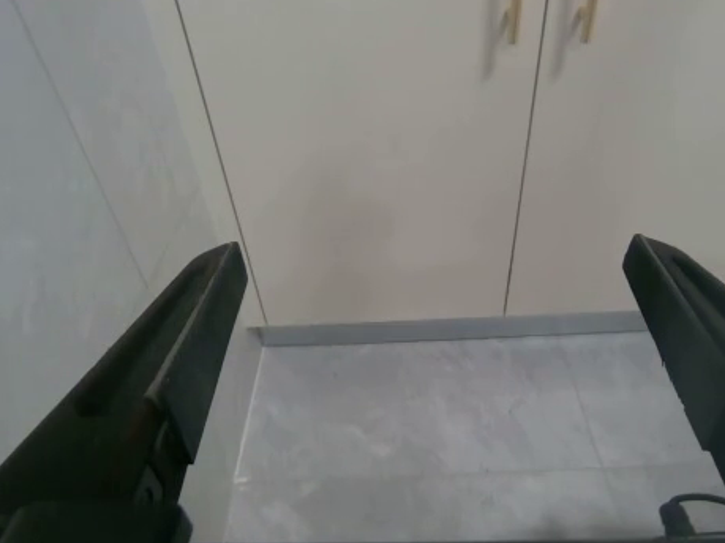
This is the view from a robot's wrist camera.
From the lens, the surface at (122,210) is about 497 millimetres away.
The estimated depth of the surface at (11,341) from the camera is 367 millimetres.
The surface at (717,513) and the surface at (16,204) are 884 millimetres apart.
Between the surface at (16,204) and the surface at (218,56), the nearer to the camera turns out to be the surface at (16,204).
